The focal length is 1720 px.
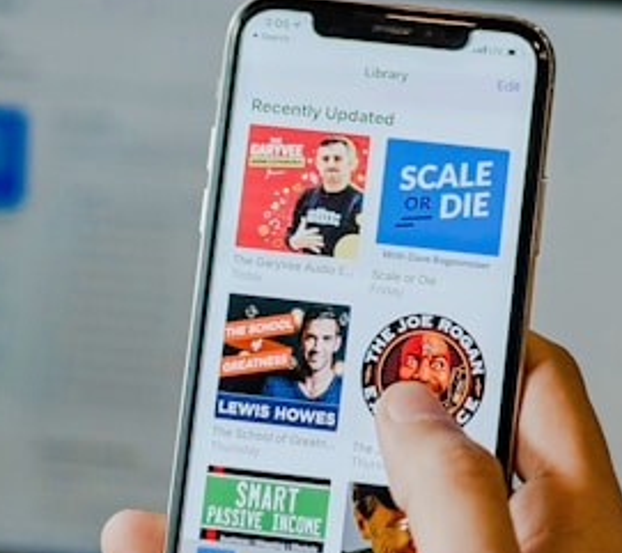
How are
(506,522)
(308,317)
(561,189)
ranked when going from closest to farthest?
(506,522) → (308,317) → (561,189)

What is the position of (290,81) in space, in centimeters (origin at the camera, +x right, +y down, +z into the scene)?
(0, -5, 41)

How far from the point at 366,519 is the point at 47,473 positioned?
0.95 ft

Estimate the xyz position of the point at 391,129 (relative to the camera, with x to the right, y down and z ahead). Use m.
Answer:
(0.02, -0.03, 0.41)

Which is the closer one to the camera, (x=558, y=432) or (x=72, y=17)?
(x=558, y=432)

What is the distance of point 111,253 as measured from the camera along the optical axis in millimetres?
653

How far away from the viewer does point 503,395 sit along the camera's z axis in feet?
1.29

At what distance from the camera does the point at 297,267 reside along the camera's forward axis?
41 cm

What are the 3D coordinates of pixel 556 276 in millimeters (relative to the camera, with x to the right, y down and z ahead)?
(84, 0, 591)

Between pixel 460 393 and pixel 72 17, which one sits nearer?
pixel 460 393

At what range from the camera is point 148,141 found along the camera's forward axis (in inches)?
25.5

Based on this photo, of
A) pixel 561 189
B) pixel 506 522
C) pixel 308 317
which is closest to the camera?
pixel 506 522

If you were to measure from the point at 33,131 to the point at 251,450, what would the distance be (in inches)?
11.0

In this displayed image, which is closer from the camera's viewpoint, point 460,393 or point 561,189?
point 460,393

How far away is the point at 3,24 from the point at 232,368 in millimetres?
289

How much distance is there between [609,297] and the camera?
0.61m

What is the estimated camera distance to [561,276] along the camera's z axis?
599mm

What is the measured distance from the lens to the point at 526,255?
0.40 metres

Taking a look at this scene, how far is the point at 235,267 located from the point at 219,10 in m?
0.26

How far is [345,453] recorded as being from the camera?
40 cm

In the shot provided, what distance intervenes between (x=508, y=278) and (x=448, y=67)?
5 centimetres

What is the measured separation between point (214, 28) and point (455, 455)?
1.07 feet

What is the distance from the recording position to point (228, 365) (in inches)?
16.1
